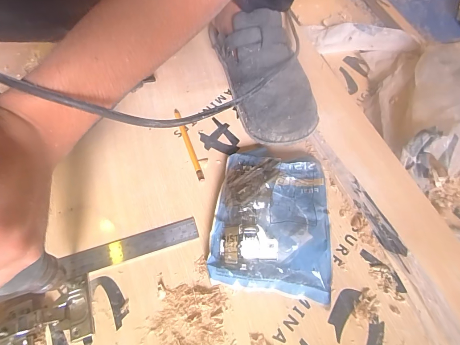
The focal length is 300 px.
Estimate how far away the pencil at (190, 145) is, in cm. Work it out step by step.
Edges: (175, 109), (202, 180)
Actual span across the view ≈ 10.4 cm
Span in the image = sqrt((202 - 175)^2 + (180 - 109)^2) = 76 px
Depth = focal length * actual span / span in the image = 300 * 10.4 / 76 = 41.1 cm
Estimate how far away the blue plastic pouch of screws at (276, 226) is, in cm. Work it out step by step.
Edges: (264, 148), (264, 289)
Actual span across the view ≈ 15.8 cm
Span in the image = 289 - 148 = 141 px
Depth = focal length * actual span / span in the image = 300 * 15.8 / 141 = 33.6 cm
